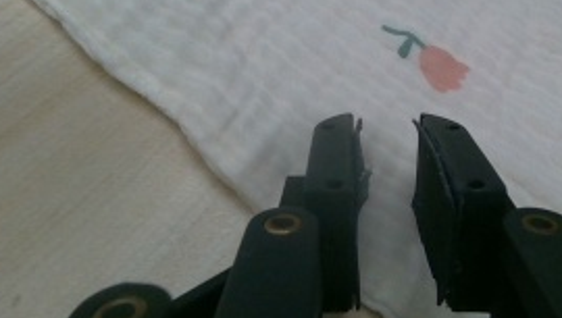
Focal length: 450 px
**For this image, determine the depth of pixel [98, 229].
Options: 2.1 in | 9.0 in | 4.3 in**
4.3 in

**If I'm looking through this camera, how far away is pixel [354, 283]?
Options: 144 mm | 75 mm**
75 mm

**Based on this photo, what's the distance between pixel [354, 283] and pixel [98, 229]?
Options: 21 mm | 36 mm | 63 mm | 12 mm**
63 mm

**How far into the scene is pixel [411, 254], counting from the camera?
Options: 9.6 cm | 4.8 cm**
9.6 cm

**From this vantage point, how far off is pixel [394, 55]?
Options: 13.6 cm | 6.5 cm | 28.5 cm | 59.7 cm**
13.6 cm

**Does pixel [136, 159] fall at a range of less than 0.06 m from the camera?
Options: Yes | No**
No

